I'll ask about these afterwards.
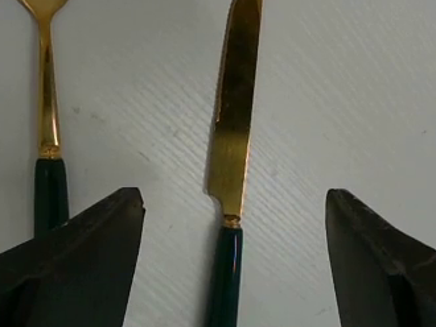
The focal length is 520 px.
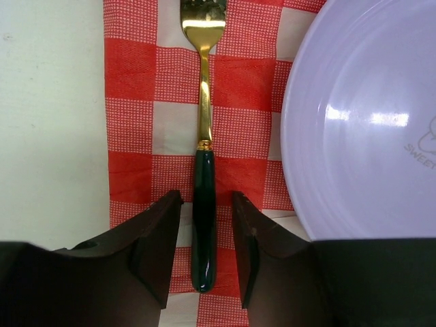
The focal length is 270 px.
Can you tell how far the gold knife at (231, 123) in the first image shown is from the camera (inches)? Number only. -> 8.6
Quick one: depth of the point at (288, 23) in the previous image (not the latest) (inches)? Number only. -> 9.0
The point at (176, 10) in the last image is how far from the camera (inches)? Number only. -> 4.8
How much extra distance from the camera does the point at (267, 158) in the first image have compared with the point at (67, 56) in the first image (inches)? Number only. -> 1.4
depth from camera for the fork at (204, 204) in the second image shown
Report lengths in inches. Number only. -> 5.5
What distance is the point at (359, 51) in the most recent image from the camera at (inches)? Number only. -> 5.6
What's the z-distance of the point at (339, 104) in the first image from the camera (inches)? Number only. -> 9.6
